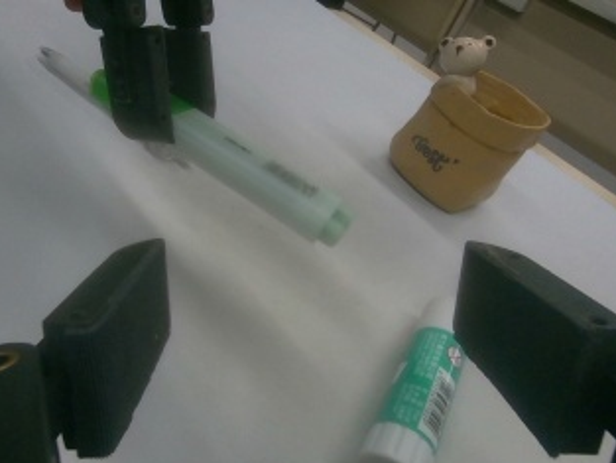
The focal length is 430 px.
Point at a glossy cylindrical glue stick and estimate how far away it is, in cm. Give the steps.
Pixel: (400, 448)
Endpoints: (394, 381), (450, 400)
Apparent span = √((450 - 394)² + (400 - 381)²) = 59 px
True span ≈ 2.3 cm
Depth = focal length · true span / apparent span = 430 · 2.3 / 59 = 16.8 cm
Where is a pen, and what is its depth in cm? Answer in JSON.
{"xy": [304, 205], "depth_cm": 16.2}
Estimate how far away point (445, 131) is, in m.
0.288
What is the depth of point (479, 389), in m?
0.213
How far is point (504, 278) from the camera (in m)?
0.084
